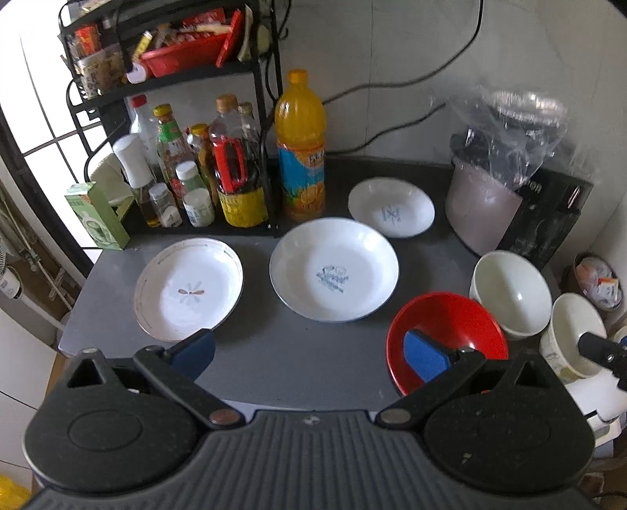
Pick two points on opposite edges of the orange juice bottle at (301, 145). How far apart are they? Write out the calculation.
True span ≈ 7.6 cm
Edge pixels: (277, 145), (325, 146)
Span in pixels = √((325 − 277)² + (146 − 145)²) = 48 px
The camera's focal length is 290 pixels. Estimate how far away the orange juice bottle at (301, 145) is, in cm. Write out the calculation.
Depth = focal length × true span / span in pixels = 290 × 7.6 / 48 = 45.9 cm
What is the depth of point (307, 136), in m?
0.41
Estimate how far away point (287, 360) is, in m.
0.39
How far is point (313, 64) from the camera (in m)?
0.46
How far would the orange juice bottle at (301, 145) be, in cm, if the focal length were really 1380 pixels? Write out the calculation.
Depth = focal length × true span / span in pixels = 1380 × 7.6 / 48 = 218.5 cm
